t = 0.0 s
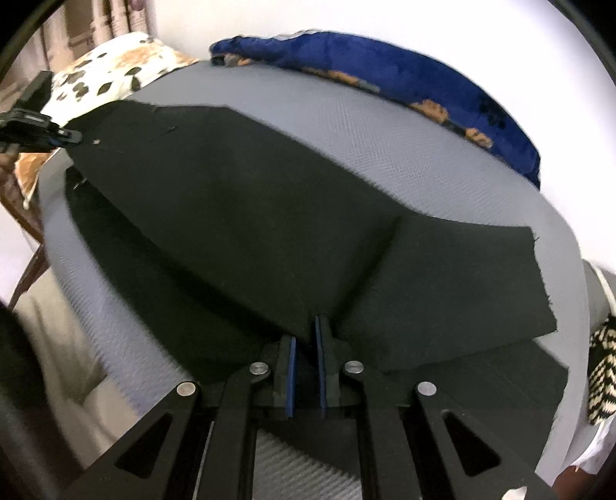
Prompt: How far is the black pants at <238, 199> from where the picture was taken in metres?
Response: Roughly 0.147 meters from the viewpoint.

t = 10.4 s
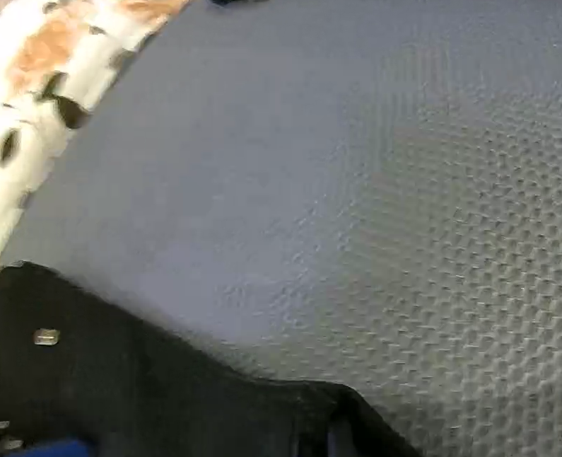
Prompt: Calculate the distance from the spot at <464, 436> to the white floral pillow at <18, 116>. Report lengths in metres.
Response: Around 0.598 meters, point to point.

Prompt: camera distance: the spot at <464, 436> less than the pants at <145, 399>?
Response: yes

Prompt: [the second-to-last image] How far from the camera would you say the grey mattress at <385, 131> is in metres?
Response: Its depth is about 0.295 meters.

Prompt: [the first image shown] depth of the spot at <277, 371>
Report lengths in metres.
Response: It's about 0.077 meters away.

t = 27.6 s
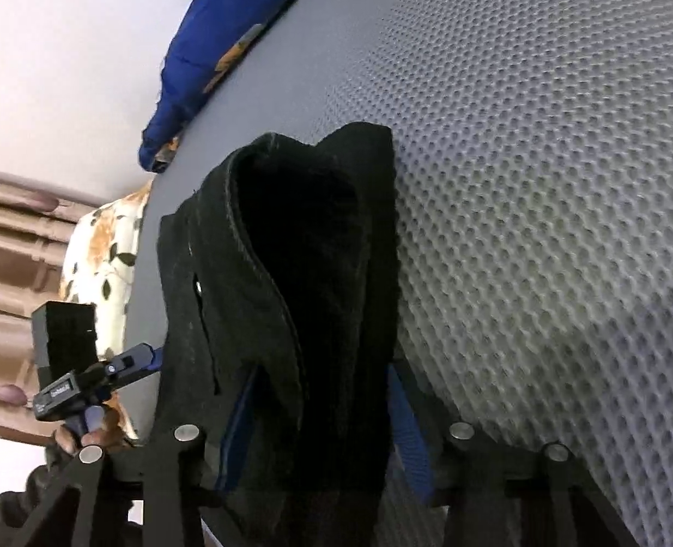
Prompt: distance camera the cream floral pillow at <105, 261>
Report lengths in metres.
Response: Depth: 0.739 meters.

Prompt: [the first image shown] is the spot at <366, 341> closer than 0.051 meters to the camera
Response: no

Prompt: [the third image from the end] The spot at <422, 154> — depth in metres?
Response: Around 0.277 meters.

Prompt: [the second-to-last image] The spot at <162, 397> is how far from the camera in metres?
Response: The camera is 0.173 meters from the spot at <162, 397>.

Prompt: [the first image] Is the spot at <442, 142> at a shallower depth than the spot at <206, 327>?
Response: no

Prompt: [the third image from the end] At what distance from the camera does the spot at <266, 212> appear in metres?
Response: 0.143 meters, roughly.

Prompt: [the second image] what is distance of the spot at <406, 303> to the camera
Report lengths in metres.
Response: The depth is 0.147 meters.

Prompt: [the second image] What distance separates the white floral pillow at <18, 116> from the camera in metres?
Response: The camera is 0.496 meters from the white floral pillow at <18, 116>.

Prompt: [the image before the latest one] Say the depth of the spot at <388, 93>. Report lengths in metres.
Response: Around 0.210 meters.

